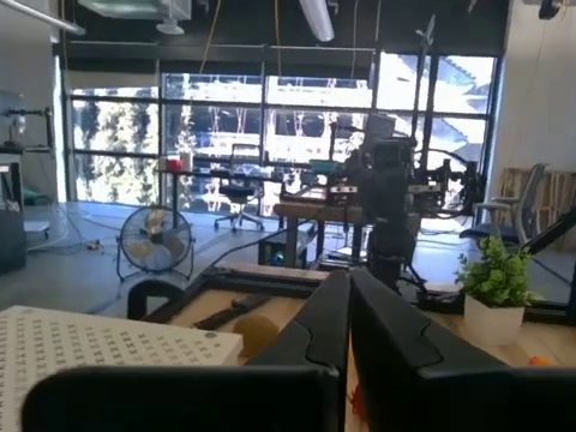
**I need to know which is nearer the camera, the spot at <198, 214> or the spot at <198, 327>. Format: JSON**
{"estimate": "spot at <198, 327>"}

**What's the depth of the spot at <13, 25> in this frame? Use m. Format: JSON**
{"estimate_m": 4.54}

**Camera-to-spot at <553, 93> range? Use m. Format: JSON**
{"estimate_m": 4.00}

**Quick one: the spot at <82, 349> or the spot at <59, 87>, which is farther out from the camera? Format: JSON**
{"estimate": "spot at <59, 87>"}

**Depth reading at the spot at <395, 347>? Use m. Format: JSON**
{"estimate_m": 0.06}

